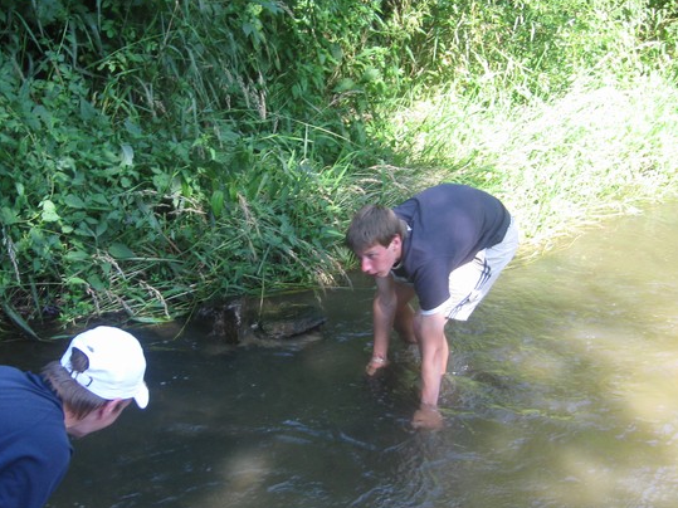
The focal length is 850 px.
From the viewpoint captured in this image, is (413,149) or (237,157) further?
(413,149)

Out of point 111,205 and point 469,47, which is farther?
point 469,47

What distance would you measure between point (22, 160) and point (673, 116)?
661 cm

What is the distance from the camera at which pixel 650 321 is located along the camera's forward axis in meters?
5.37

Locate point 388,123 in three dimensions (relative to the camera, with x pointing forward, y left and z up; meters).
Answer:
(7.71, -0.43, 1.17)

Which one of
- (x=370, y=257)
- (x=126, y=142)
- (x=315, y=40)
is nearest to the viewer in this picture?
(x=370, y=257)

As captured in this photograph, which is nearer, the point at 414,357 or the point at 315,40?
the point at 414,357

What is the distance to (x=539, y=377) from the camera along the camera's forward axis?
15.2 ft

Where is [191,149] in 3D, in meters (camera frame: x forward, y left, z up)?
(5.68, 0.99, 0.71)

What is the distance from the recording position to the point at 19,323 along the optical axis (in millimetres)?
4766

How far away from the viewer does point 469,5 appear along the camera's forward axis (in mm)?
8756

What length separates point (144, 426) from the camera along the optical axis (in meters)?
4.00

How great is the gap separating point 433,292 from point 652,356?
1815 mm

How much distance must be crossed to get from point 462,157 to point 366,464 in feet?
13.0

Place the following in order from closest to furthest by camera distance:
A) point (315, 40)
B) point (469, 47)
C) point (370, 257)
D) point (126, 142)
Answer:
point (370, 257) → point (126, 142) → point (315, 40) → point (469, 47)

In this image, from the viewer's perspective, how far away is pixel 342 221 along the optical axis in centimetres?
597

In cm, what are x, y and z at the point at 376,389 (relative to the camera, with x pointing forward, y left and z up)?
(446, -19, -71)

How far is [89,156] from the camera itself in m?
5.24

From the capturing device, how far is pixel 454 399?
440 cm

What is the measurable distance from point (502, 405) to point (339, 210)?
2.10m

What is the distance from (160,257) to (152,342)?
69 cm

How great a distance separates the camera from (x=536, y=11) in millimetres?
8631

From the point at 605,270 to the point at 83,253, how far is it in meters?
3.64
